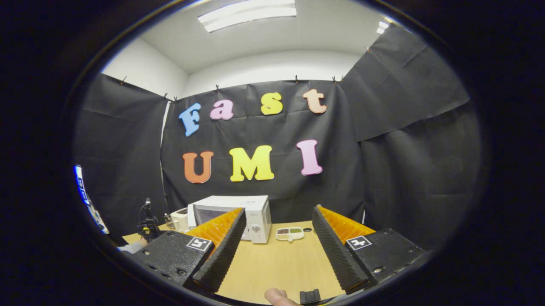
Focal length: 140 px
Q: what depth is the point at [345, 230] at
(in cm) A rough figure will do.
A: 9 centimeters
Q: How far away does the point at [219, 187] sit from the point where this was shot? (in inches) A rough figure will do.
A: 40 inches
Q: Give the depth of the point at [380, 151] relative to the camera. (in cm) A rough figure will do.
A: 74 centimeters
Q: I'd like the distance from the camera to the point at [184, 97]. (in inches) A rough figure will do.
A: 44 inches
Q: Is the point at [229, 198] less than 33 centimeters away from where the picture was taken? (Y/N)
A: N
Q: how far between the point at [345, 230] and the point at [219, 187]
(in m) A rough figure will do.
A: 1.07 meters
